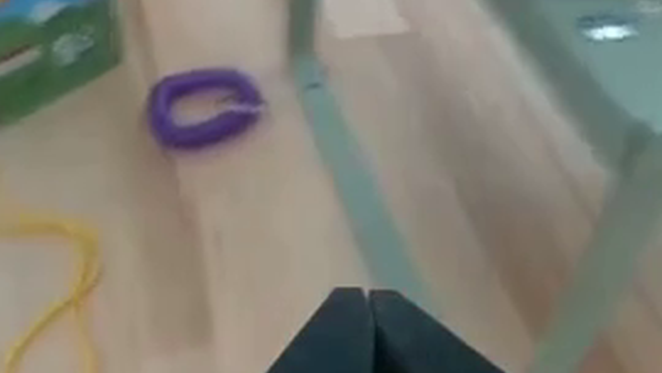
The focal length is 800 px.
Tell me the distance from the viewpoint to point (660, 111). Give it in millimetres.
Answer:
141 millimetres
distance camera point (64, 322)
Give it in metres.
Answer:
0.28 metres
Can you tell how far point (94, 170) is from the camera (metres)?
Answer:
0.34 metres
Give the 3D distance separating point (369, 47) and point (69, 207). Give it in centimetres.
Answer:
17 centimetres
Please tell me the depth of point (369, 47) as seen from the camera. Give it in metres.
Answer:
0.41 metres
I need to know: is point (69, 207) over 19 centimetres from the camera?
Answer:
yes
